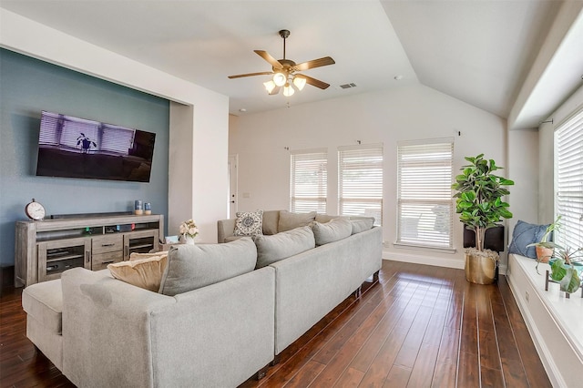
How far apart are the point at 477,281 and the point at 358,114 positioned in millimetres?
3484

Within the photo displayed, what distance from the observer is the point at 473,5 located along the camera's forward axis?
2.33m

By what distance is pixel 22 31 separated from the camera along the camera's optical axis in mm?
3266

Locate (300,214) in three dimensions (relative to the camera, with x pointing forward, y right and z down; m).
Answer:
(5.05, 0.15, 0.35)

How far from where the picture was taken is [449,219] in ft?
16.1

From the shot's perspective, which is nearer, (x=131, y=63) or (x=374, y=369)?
(x=374, y=369)

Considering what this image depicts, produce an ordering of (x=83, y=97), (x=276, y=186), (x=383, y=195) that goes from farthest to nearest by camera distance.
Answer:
(x=276, y=186), (x=383, y=195), (x=83, y=97)

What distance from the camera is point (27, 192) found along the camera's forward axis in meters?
3.81

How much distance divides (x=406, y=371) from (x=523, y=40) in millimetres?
2807

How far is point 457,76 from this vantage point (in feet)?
12.7

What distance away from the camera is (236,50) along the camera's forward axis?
3959 millimetres

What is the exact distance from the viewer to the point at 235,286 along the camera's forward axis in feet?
5.49

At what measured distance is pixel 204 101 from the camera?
5441mm

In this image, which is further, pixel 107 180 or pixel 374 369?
pixel 107 180

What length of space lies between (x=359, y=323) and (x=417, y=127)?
12.3ft

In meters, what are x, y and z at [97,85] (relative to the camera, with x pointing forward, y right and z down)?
(4.55, -3.01, -1.68)

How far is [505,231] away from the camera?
4496 millimetres

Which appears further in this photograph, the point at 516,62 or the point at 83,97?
the point at 83,97

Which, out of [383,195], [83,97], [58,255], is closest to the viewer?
[58,255]

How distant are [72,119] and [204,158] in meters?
2.00

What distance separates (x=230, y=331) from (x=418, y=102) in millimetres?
4955

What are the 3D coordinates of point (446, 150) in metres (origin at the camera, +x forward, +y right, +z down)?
(4.95, 2.61, -0.73)

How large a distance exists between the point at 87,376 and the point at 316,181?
5.19 m
